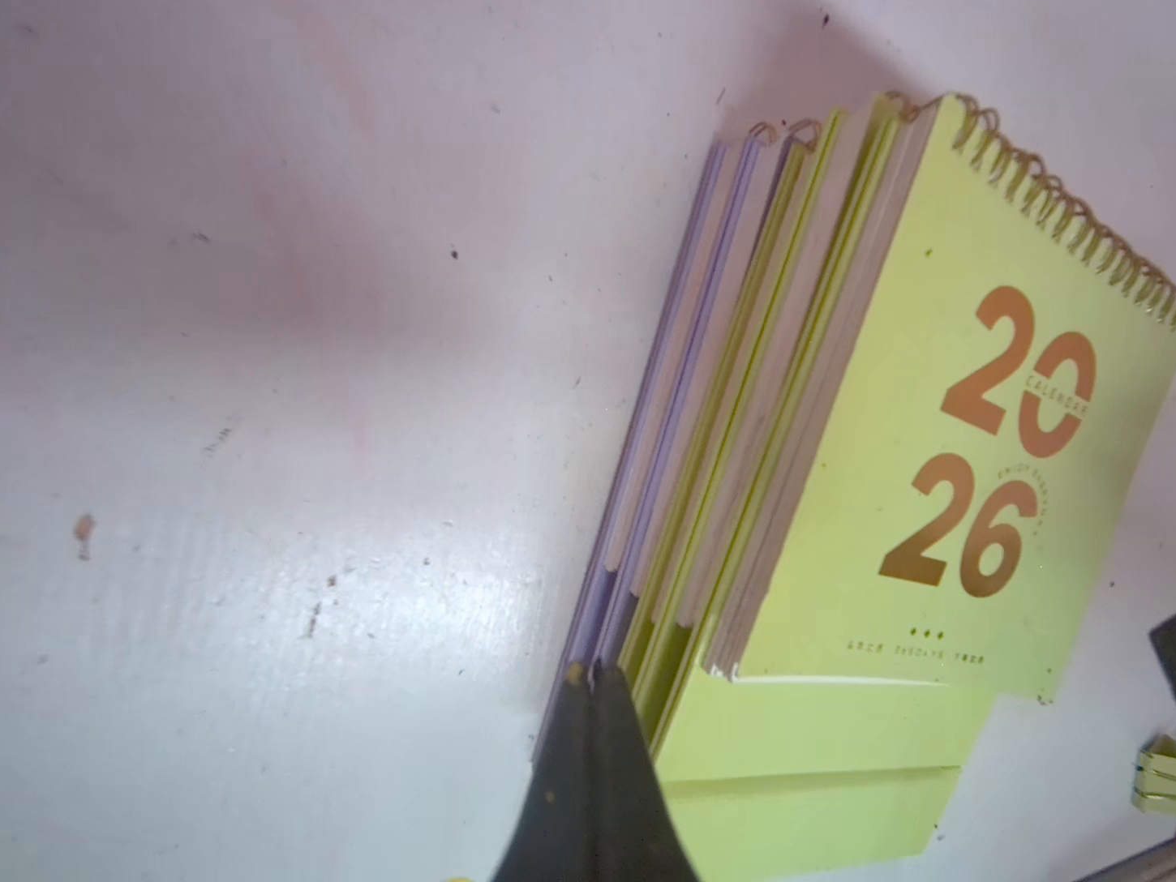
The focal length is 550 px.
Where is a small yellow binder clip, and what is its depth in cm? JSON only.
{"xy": [1165, 779], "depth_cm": 41.0}
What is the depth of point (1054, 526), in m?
0.179
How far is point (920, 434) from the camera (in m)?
0.142
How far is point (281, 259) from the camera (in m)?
0.134
